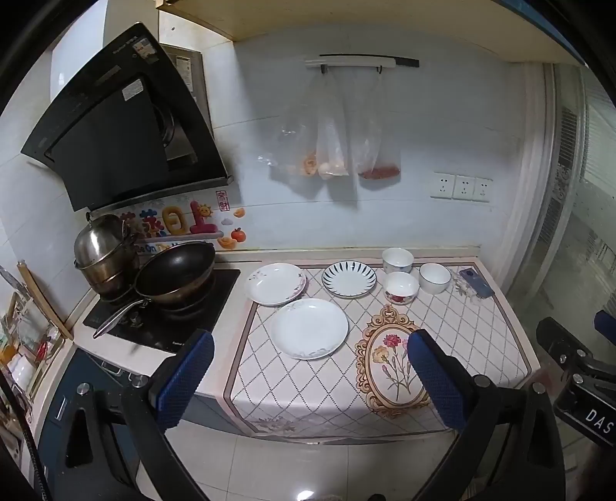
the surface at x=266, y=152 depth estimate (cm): 62.9
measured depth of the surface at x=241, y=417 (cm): 53.4
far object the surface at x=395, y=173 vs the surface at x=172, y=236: surface at x=172, y=236
